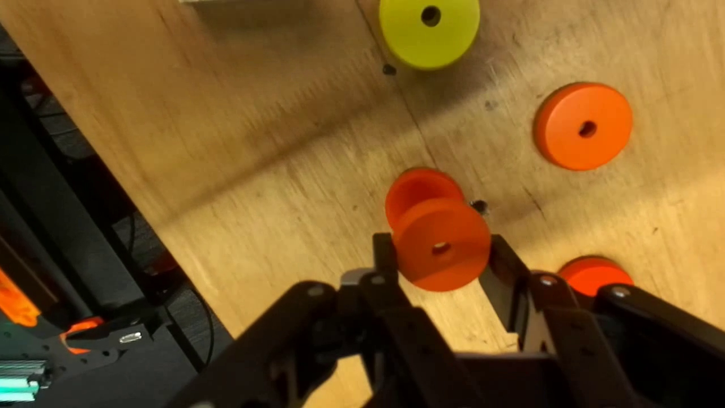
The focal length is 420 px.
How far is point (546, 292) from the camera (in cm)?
12.0
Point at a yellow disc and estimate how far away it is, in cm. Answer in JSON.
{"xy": [430, 34], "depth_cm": 15.5}
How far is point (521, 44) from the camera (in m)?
0.173
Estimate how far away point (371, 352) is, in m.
0.114
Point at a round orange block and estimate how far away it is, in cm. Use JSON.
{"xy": [442, 245], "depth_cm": 15.6}
